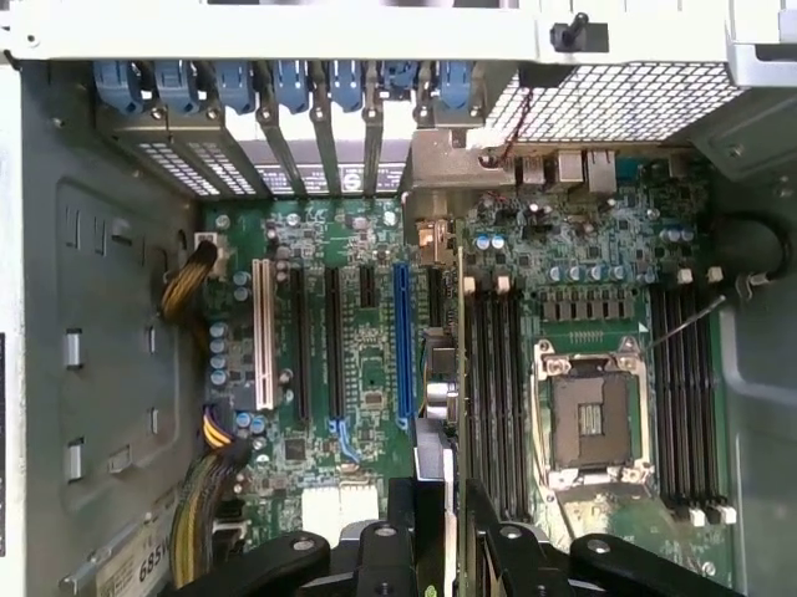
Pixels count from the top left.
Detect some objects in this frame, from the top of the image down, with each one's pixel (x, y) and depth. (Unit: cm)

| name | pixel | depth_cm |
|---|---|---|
| blue plastic latch | [346, 75] | 17.6 |
| blue plastic latch | [455, 76] | 17.8 |
| blue plastic latch | [399, 76] | 18.1 |
| blue plastic latch | [290, 78] | 17.4 |
| blue plastic latch | [117, 83] | 17.0 |
| blue plastic latch | [176, 83] | 17.1 |
| blue plastic latch | [234, 85] | 17.3 |
| white expansion slot | [262, 270] | 28.1 |
| blue expansion slot | [401, 271] | 29.3 |
| black memory slot | [435, 280] | 29.2 |
| black expansion slot | [367, 280] | 29.0 |
| yellow black cable bundle | [178, 292] | 22.4 |
| black memory slot | [300, 311] | 29.0 |
| black memory slot | [334, 332] | 28.7 |
| black memory slot | [516, 356] | 30.0 |
| black memory slot | [499, 370] | 29.9 |
| black expansion slot | [685, 386] | 31.0 |
| black memory slot | [695, 398] | 30.9 |
| yellow black cable bundle | [211, 476] | 21.3 |

